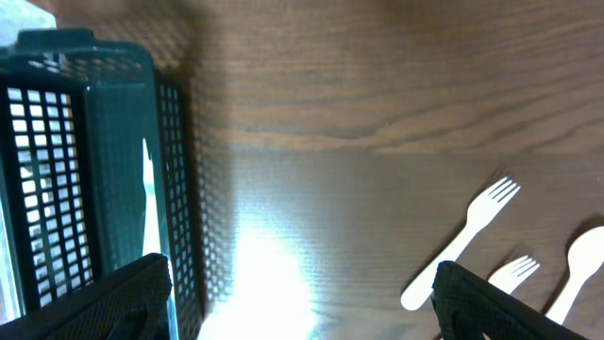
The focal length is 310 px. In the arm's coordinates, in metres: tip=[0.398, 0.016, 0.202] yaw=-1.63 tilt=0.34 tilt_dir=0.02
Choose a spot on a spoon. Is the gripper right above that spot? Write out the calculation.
Spoon: pixel (586, 254)
Going straight down, the gripper lands at: (306, 184)
Error right in the image ≈ 0.274 m
Error up in the image ≈ -0.065 m
Image right, in the arm's axes = (cos(yaw), sin(yaw)) = (cos(-1.63), sin(-1.63)) = (-0.059, -0.998)
Image up, in the arm's axes = (-sin(yaw), cos(yaw)) = (0.998, -0.059)
Move = error right · image right + error up · image up = 0.274 · (-0.059, -0.998) + (-0.065) · (0.998, -0.059) = (-0.081, -0.270) m
Target = tip + move = (0.398, 0.016) + (-0.081, -0.270) = (0.317, -0.254) m
Length of the move = √((-0.081)² + (-0.270)²) = 0.282 m
Lined up (within 0.02 m)? 0.282 ≥ 0.02, so no
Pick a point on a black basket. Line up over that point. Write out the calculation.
Black basket: pixel (89, 100)
Going straight down, the gripper lands at: (306, 184)
Error right in the image ≈ -0.215 m
Error up in the image ≈ 0.082 m
Image right, in the arm's axes = (cos(yaw), sin(yaw)) = (cos(-1.63), sin(-1.63)) = (-0.059, -0.998)
Image up, in the arm's axes = (-sin(yaw), cos(yaw)) = (0.998, -0.059)
Move = error right · image right + error up · image up = -0.215 · (-0.059, -0.998) + 0.082 · (0.998, -0.059) = (0.095, 0.210) m
Target = tip + move = (0.398, 0.016) + (0.095, 0.210) = (0.493, 0.226) m
Length of the move = √(0.095² + 0.210²) = 0.230 m
Already lined up (within 0.02 m)? 0.230 ≥ 0.02, so no
